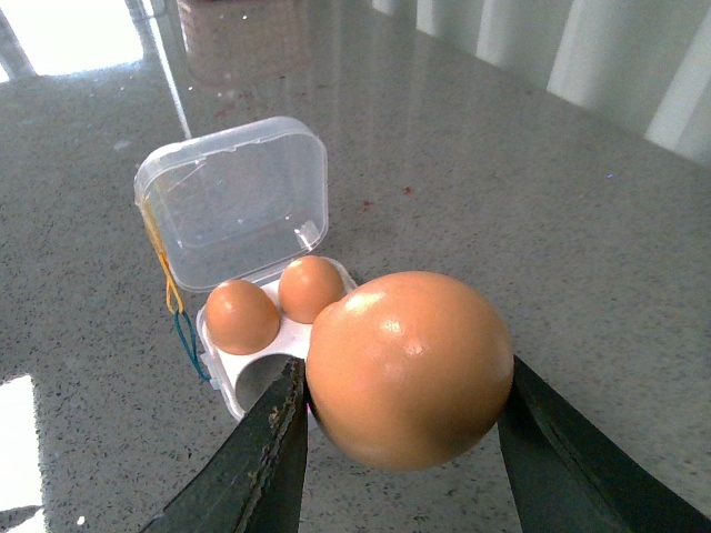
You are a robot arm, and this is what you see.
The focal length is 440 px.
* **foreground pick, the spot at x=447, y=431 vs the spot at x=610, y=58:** The spot at x=447, y=431.
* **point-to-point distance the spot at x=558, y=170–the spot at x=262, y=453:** 0.458 m.
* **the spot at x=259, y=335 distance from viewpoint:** 0.254 m.
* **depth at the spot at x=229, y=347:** 0.251 m.
